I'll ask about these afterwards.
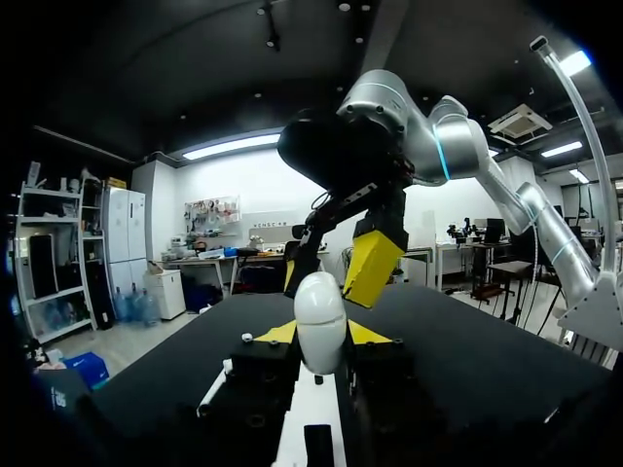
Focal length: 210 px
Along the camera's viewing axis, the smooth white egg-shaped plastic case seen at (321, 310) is 9 centimetres out.
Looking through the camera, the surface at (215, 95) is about 220 centimetres away.
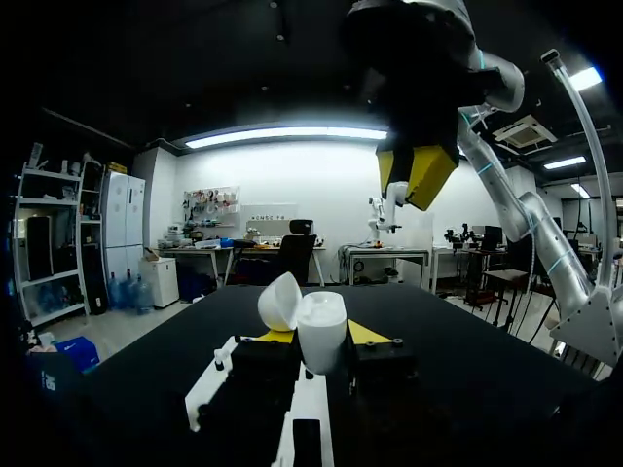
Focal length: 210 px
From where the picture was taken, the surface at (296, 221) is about 208 centimetres away.
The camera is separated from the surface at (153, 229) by 252 centimetres.
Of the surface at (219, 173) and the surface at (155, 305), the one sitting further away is the surface at (219, 173).
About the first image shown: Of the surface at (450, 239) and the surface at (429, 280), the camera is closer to the surface at (429, 280).
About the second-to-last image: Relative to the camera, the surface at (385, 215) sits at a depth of 11 centimetres.
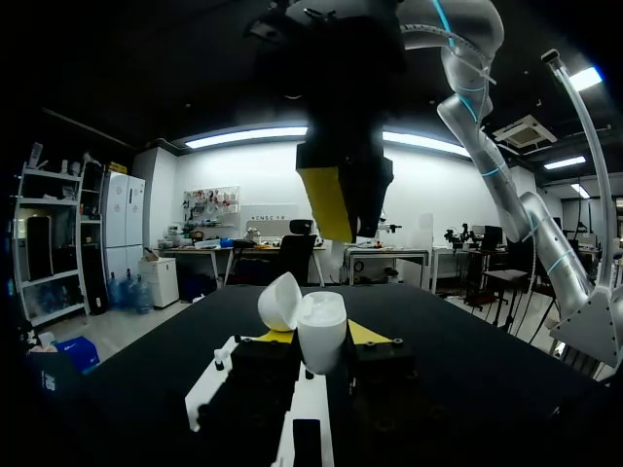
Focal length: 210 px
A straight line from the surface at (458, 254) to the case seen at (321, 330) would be 385 centimetres long.
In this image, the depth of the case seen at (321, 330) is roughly 9 centimetres.
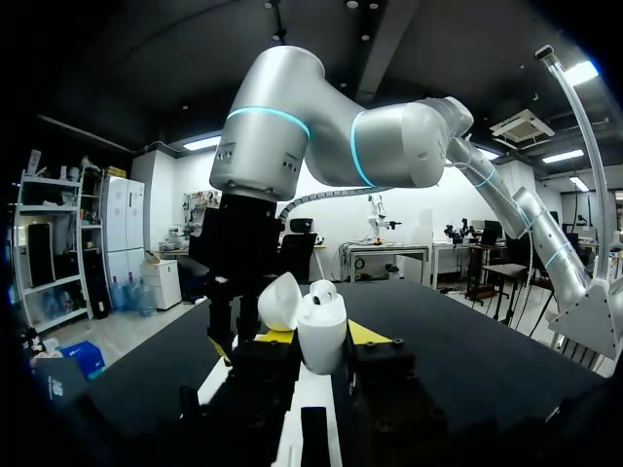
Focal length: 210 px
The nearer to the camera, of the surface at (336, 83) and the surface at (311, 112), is the surface at (311, 112).
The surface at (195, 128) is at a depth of 258 centimetres.
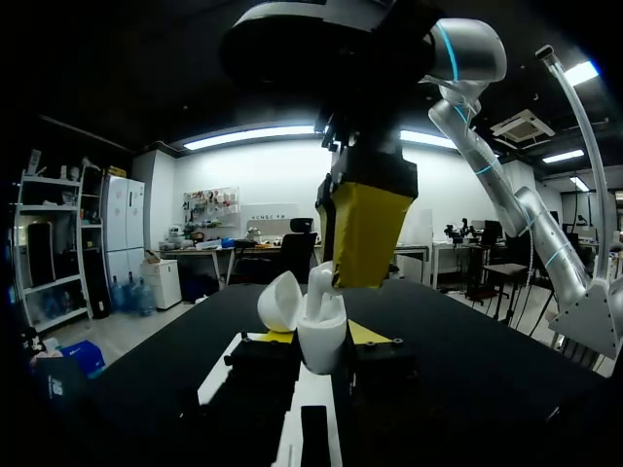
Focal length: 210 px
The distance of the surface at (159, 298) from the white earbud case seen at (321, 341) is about 288 centimetres.
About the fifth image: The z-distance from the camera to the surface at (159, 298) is 191 centimetres.
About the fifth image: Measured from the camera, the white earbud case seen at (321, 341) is 8 centimetres away.
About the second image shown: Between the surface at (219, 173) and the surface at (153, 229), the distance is 152 centimetres.
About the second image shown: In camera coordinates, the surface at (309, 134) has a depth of 280 centimetres.
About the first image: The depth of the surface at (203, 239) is 306 centimetres.
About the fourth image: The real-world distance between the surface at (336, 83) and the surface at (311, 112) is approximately 320 centimetres.
